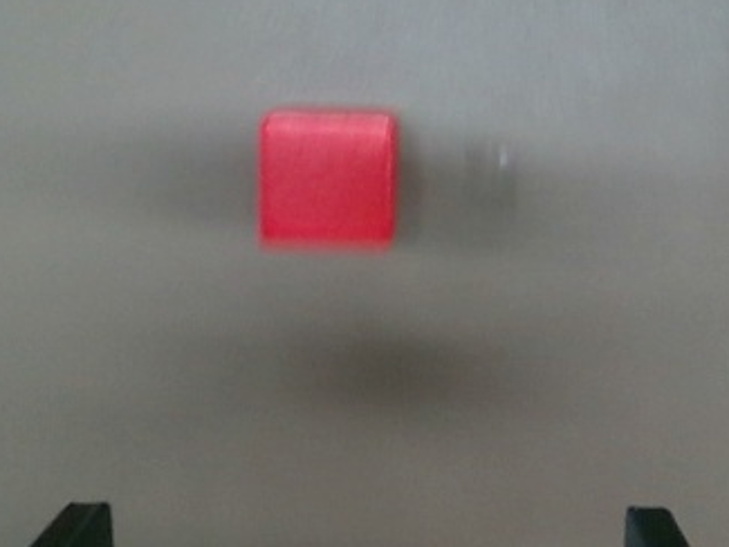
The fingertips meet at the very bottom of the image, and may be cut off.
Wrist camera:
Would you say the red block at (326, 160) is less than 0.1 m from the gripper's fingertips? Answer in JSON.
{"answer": false}
